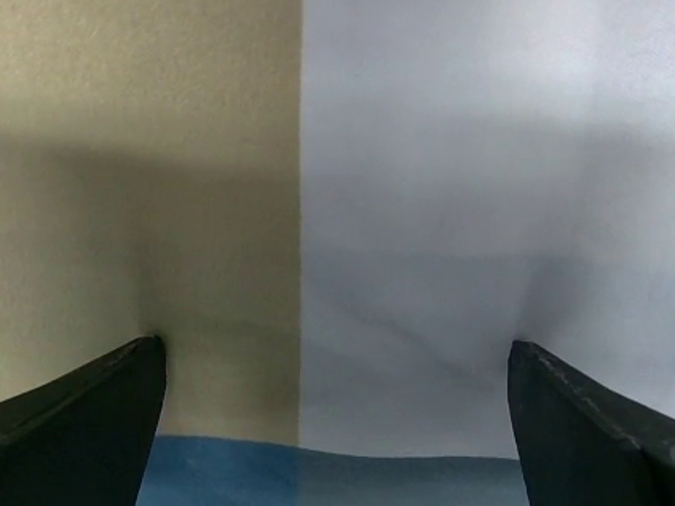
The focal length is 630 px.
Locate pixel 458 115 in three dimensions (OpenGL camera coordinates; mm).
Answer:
(22, 25, -116)

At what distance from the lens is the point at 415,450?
0.521 feet

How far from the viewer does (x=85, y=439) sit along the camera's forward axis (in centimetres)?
10.8

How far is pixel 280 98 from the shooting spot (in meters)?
0.12

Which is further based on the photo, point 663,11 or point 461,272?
point 461,272

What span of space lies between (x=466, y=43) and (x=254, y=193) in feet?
0.16

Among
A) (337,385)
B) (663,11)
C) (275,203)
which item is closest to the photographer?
(663,11)

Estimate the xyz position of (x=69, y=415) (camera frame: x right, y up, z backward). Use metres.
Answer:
(-0.044, -0.027, -0.102)

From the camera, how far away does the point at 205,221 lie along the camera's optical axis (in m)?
0.13

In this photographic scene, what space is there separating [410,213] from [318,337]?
0.120 ft

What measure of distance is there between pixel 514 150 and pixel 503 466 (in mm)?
87

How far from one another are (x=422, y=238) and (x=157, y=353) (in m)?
0.07

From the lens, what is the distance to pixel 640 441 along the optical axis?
0.08m

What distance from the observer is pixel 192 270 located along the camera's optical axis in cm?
13.5

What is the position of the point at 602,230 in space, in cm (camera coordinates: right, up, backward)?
(5.4, 0.5, -12.6)

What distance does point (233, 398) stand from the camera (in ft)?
0.50

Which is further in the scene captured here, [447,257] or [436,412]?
[436,412]

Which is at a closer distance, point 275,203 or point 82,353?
point 275,203

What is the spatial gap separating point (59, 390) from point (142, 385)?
29 millimetres

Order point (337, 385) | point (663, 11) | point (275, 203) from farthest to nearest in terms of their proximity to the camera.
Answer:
1. point (337, 385)
2. point (275, 203)
3. point (663, 11)

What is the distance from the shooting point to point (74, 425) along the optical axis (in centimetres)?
10.4

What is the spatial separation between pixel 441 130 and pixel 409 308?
0.131 ft

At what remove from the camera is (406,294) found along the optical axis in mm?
135
